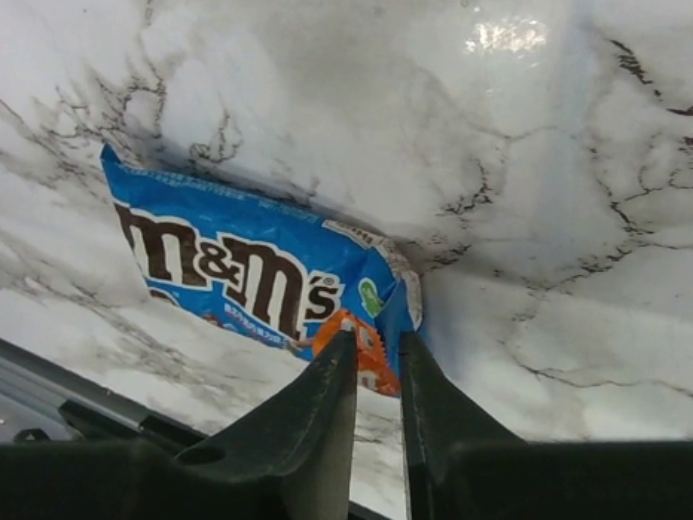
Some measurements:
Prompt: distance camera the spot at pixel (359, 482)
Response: Roughly 28.6 cm.

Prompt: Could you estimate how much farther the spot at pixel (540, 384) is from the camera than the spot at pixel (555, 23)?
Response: Approximately 6.5 cm.

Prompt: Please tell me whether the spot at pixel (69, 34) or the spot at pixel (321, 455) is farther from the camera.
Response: The spot at pixel (69, 34), by depth.

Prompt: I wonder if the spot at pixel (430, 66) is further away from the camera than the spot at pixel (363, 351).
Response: nope

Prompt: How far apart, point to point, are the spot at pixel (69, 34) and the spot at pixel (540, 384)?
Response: Around 18.0 cm.

